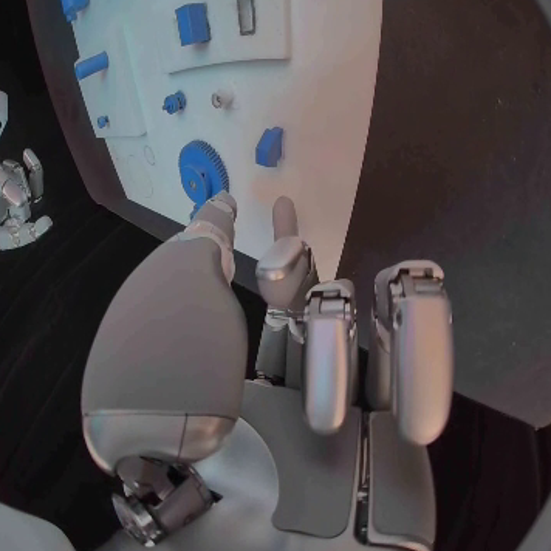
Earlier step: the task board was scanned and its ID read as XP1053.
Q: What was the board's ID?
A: The board's ID was XP1053.
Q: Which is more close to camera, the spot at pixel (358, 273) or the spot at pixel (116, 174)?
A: the spot at pixel (358, 273)
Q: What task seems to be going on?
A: Assembling parts on a board
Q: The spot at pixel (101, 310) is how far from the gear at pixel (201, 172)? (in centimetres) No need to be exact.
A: about 75 cm
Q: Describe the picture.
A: A grey robotic hand reaches toward a large blue gear on a white board with other blue parts, while another robotic hand is partly visible at the left.
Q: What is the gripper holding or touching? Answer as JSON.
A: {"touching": "blue gear"}
